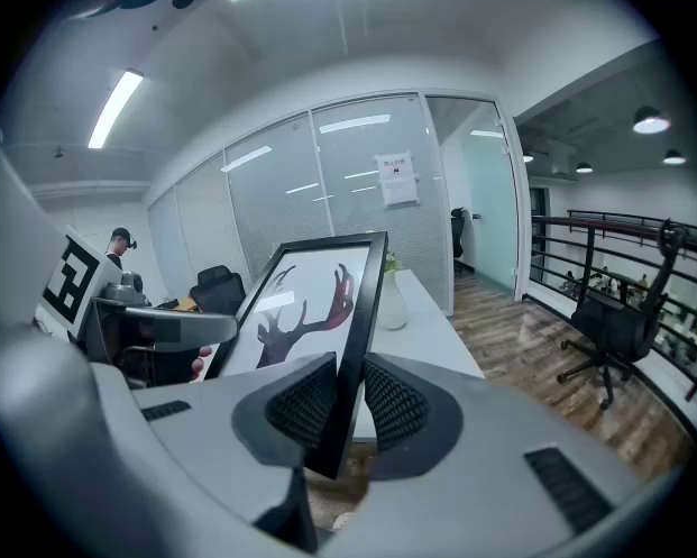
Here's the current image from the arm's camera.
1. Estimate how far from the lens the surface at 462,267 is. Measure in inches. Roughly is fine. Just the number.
127
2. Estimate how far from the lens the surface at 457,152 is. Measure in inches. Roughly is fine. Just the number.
88
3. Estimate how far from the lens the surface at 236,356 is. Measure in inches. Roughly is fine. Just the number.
6
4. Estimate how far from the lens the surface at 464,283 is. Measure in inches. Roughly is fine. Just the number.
100
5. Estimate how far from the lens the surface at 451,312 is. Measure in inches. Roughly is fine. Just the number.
72
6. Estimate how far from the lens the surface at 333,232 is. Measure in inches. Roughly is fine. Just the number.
68
